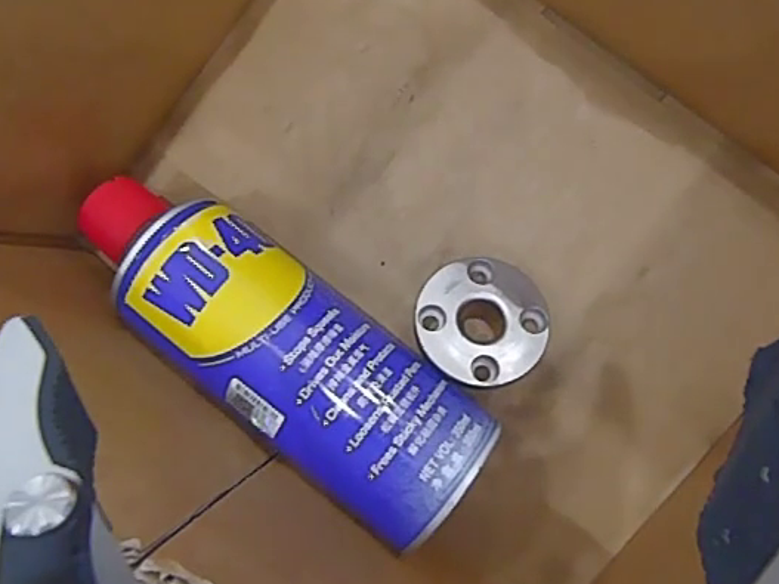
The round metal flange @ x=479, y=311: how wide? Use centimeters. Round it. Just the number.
5

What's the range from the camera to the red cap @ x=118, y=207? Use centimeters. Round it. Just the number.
29

